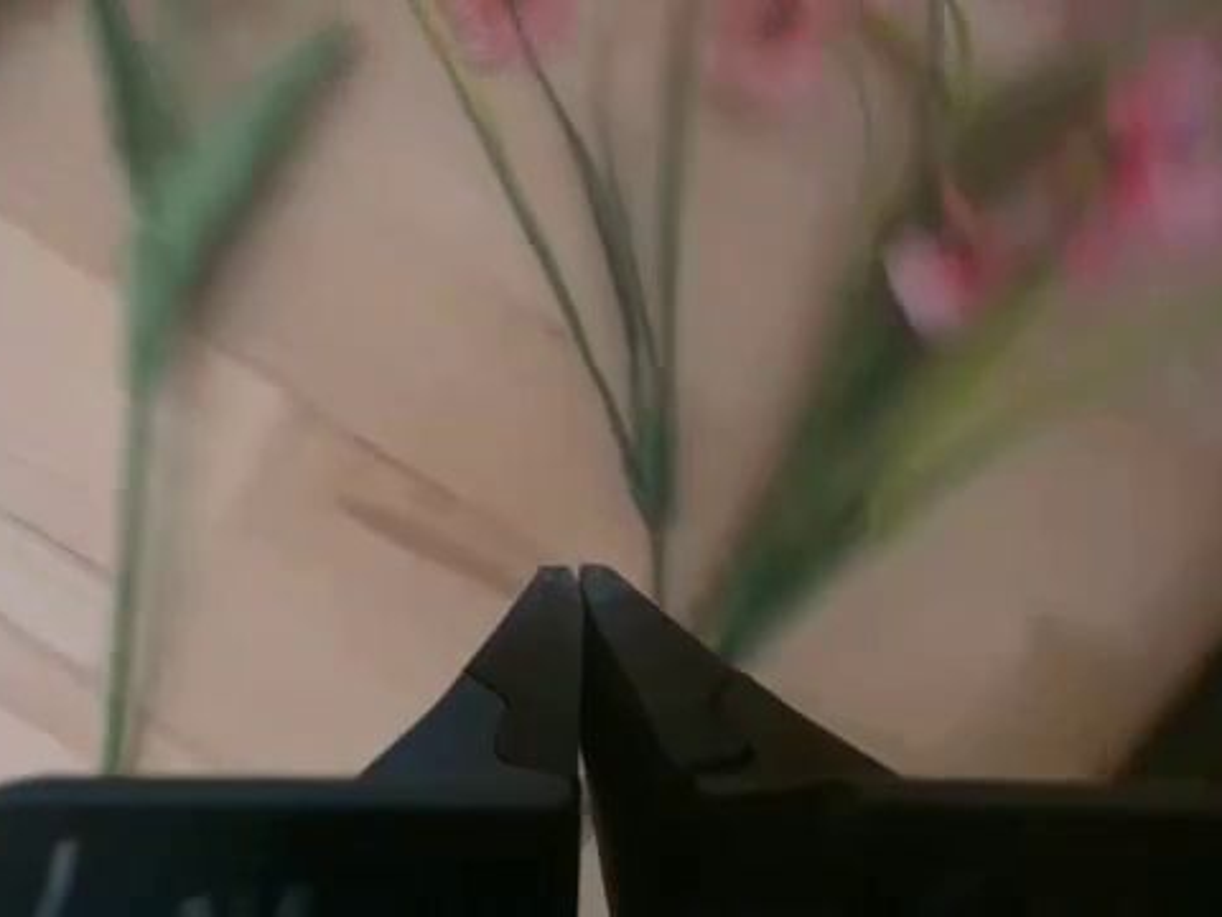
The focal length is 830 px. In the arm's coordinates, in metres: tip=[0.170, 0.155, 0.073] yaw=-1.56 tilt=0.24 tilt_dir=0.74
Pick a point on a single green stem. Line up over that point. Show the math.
Single green stem: pixel (637, 383)
Where the gripper would land: (599, 465)
Error right in the image ≈ 0.008 m
Error up in the image ≈ 0.020 m
Image right, in the arm's axes = (cos(yaw), sin(yaw)) = (cos(-1.56), sin(-1.56)) = (0.011, -1.000)
Image up, in the arm's axes = (-sin(yaw), cos(yaw)) = (1.000, 0.011)
Move = error right × image right + error up × image up = 0.008 × (0.011, -1.000) + 0.020 × (1.000, 0.011) = (0.020, -0.008) m
New position = tip + move = (0.170, 0.155) + (0.020, -0.008) = (0.190, 0.147) m
Length of the move = √(0.020² + (-0.008)²) = 0.022 m
Already lined up (within 0.02 m)? 0.022 ≥ 0.02, so no
